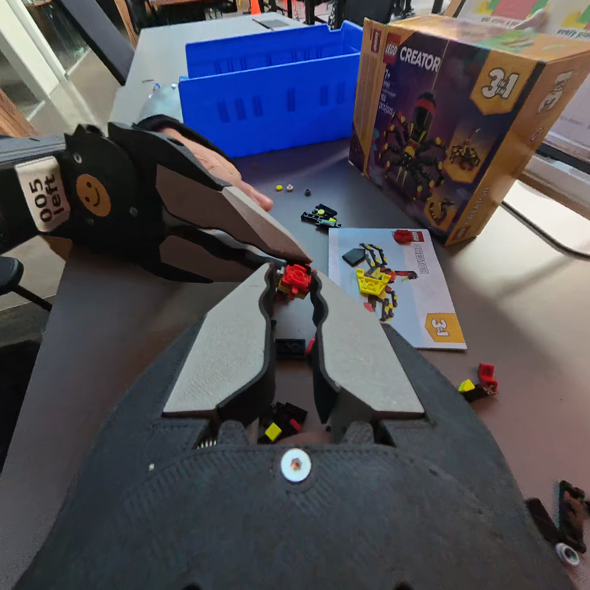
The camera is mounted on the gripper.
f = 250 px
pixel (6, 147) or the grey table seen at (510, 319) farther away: the grey table seen at (510, 319)
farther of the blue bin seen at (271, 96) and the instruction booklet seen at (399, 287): the blue bin
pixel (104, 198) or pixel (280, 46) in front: pixel (104, 198)
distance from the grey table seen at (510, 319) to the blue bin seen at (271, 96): 36.8 cm
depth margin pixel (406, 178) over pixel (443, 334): 6.9 cm
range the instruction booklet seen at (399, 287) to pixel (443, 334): 5.3 cm
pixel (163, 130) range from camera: 18.2 cm
